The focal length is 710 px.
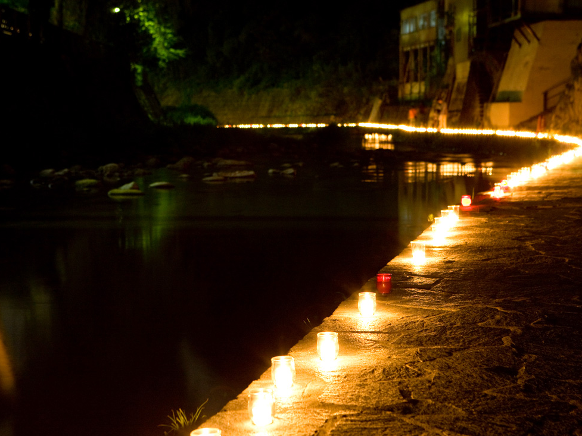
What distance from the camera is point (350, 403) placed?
343 centimetres

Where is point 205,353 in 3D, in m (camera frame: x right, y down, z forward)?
(-0.71, 1.12, 5.79)

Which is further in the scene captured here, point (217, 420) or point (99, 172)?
point (99, 172)

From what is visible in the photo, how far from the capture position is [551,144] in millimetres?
22575

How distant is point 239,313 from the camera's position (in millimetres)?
6969

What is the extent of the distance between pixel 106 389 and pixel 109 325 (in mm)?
1600

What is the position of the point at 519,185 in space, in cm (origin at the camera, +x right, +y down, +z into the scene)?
(454, -64, 1411)

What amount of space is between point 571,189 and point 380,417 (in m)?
10.6

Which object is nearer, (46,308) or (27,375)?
(27,375)

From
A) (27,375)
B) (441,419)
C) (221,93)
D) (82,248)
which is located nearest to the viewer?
(441,419)

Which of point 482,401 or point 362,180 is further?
point 362,180

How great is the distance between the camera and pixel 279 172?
70.9 ft

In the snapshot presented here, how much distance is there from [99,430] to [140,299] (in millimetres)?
3128

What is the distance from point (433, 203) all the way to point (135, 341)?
366 inches

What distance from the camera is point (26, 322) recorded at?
6.59 m

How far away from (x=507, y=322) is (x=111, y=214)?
9.62 meters

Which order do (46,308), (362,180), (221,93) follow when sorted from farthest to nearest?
(221,93) > (362,180) > (46,308)

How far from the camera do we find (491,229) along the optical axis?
349 inches

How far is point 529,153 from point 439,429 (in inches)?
865

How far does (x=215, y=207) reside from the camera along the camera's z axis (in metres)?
14.1

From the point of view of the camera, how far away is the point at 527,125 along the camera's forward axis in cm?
3138

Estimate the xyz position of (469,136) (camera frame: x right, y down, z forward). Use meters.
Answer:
(7.28, -3.32, 28.89)

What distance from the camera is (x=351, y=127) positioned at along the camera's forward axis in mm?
46172
